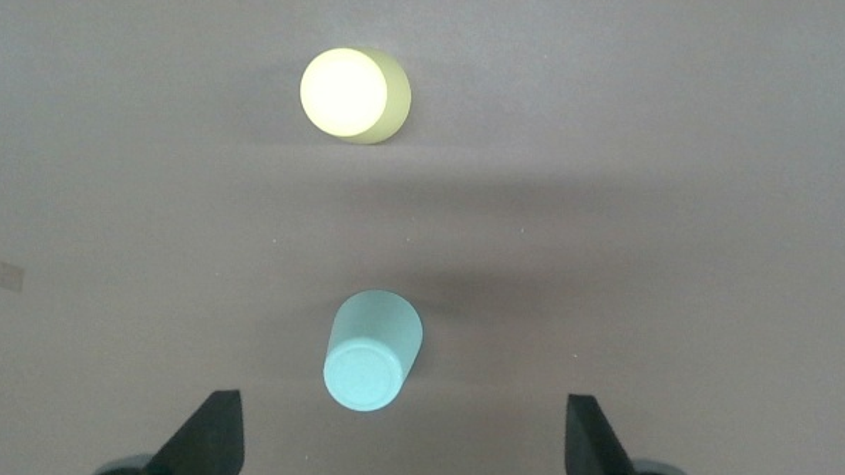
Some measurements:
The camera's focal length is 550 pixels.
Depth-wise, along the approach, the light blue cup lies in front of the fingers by 0.229m.
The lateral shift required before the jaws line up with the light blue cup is 0.036m left.
